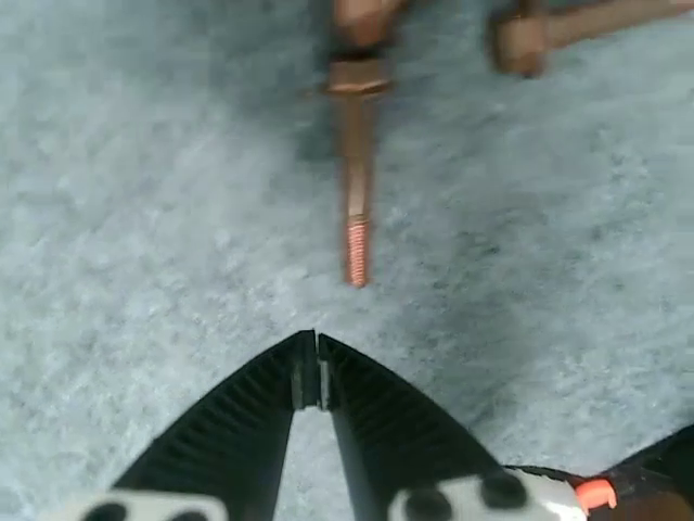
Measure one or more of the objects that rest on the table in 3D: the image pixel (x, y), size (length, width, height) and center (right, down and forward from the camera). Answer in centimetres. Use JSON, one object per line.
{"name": "copper bolt", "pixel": [352, 84], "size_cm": [7.2, 1.4, 1.5], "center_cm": [0.2, -2.3, 15.1]}

